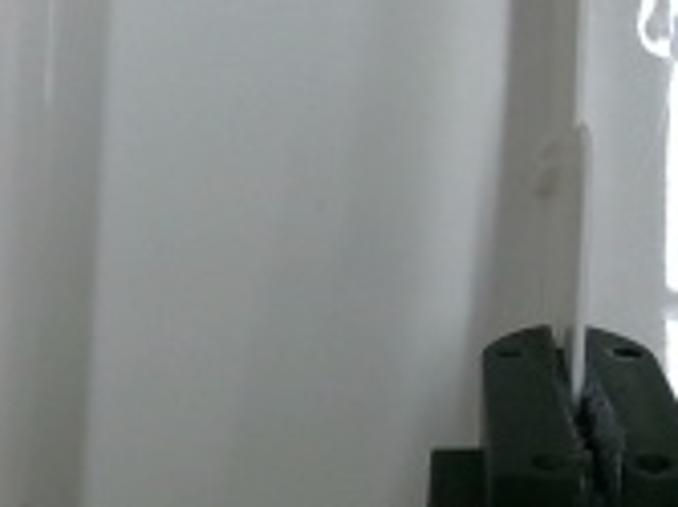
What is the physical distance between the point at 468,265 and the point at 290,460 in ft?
0.17

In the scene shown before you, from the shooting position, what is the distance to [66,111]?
0.19 m

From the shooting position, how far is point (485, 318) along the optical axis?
0.18 metres

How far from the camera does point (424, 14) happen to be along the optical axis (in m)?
0.19

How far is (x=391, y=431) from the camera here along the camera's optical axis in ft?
0.57

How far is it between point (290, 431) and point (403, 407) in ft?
0.08

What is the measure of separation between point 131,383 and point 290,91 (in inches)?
2.66

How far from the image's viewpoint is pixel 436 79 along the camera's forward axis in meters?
0.19

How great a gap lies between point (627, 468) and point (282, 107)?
0.13 m

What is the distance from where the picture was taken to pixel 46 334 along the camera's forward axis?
0.18 meters

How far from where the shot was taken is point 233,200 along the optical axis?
0.19 m

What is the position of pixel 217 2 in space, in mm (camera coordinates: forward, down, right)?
(195, -52, -24)

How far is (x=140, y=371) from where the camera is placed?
183 mm

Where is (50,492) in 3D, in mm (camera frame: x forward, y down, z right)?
(179, 47, -55)

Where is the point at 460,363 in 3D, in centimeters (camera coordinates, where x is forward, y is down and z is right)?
(17.6, 2.2, 2.5)

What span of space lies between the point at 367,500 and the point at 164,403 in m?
0.04

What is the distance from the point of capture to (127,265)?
0.19 m
